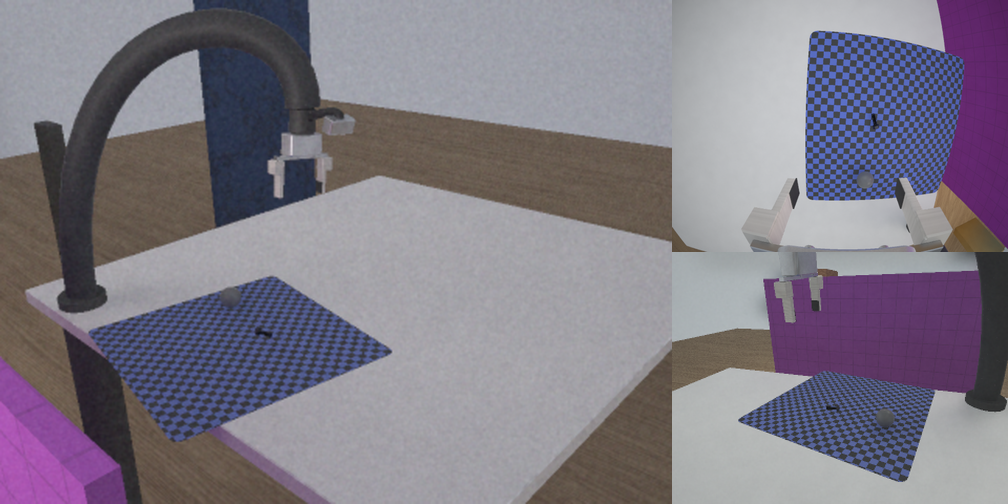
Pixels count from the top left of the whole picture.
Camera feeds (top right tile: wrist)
[request] which one closer to camera, the surface at (x=857, y=20) or the surface at (x=769, y=196)?
[reply] the surface at (x=857, y=20)
[request] closest to cam between the surface at (x=832, y=237) and the surface at (x=689, y=77)?
[reply] the surface at (x=689, y=77)
[request] Estimate depth: the ball at (x=865, y=179). Measure in millimeters.
[reply] 364 mm
[request] For this image, determine the depth of the bolt at (x=875, y=122). Measure in millimeters.
[reply] 358 mm
[request] Looking at this photo, what's the depth of the surface at (x=787, y=81) in millimeters?
[reply] 330 mm
[request] depth check: the surface at (x=971, y=188) vs the surface at (x=678, y=64), which is farther
[reply] the surface at (x=971, y=188)
